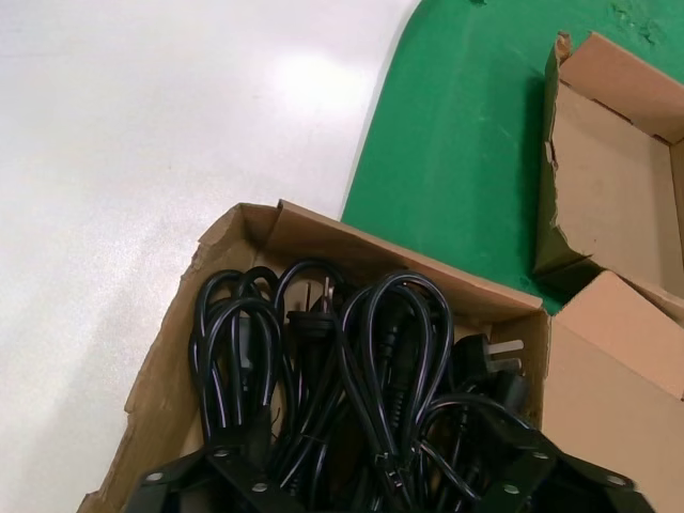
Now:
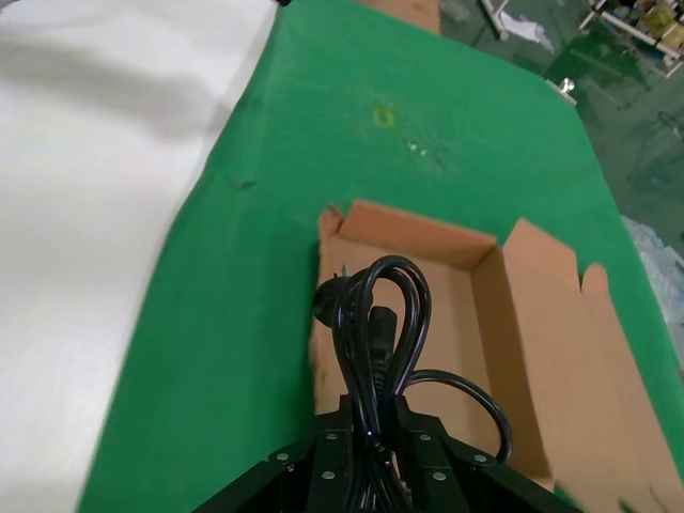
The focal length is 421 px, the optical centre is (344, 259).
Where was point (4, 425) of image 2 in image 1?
[281, 144]
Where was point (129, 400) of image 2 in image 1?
[377, 156]
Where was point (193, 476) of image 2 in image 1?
[429, 234]
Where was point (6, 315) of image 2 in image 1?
[277, 57]
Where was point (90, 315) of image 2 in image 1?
[342, 78]
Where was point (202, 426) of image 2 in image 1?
[435, 198]
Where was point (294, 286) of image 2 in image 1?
[511, 109]
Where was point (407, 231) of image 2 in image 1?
[629, 81]
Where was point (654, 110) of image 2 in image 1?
out of view
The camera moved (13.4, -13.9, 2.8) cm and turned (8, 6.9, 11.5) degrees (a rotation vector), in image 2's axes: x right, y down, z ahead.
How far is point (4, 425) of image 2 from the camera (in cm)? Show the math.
Same point in image 1: (281, 144)
Lens distortion: small
Corrected for the turn = (281, 144) rotated by (-8, -6.9, -11.5) degrees = (214, 222)
Parallax in x = 214 - 4 = 210 px
Pixels from centre = 214 - 344 = -130 px
Depth = (focal length * move right - pixels from centre * move ahead) / parallax = (421 * 13.4 - (-130) * 2.8) / 210 = (5641.4 - (-364)) / 210 = 6005.4 / 210 = 28.6 cm
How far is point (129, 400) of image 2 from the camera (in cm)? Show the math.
Same point in image 1: (377, 156)
Lens distortion: small
Corrected for the turn = (377, 156) rotated by (-8, -6.9, -11.5) degrees = (311, 217)
Parallax in y = 217 - 400 = -183 px
Pixels from centre = 217 - 259 = -42 px
Depth = (focal length * move down - pixels from centre * move ahead) / parallax = (421 * (-13.9) - (-42) * 2.8) / (-183) = (-5851.9 - (-117.6)) / (-183) = -5734.3 / (-183) = 31.3 cm
